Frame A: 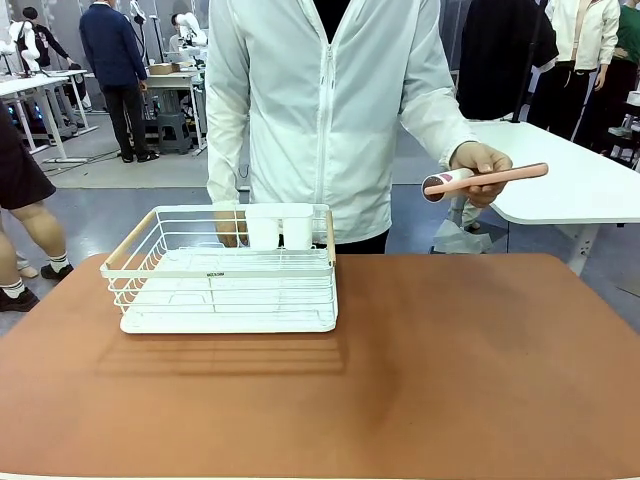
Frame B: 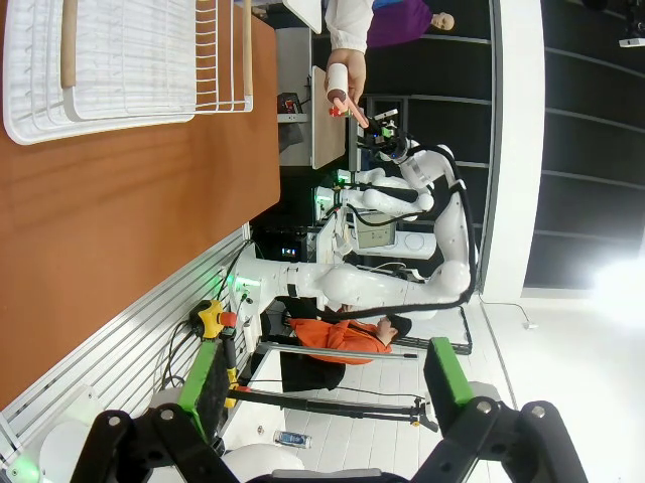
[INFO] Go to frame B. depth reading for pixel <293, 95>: 2.52 m
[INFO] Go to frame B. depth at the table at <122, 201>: 0.49 m
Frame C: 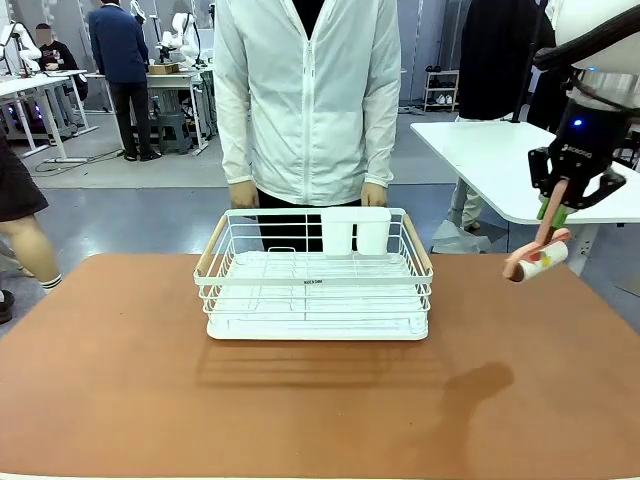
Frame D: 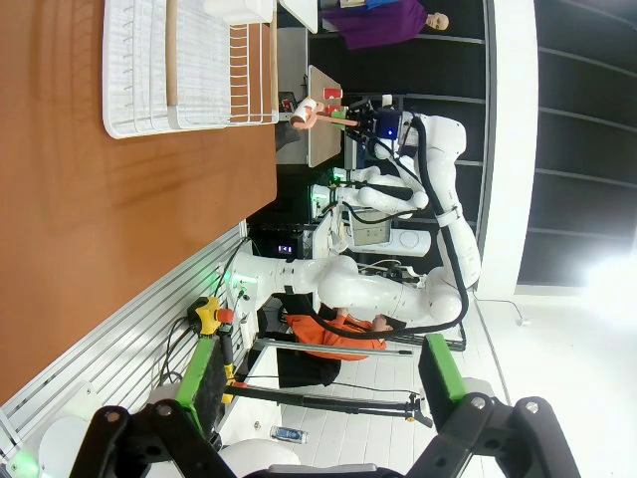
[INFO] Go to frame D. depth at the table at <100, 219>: 0.45 m
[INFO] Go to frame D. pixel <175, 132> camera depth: 0.62 m
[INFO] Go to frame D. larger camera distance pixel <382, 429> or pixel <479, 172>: pixel <479, 172>
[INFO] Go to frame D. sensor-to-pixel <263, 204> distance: 1.12 m
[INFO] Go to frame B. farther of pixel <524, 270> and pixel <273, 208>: pixel <524, 270>
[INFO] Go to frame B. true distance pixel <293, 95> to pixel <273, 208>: 0.93 m
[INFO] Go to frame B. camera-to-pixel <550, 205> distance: 3.89 m
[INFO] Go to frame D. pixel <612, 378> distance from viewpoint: 2.51 m
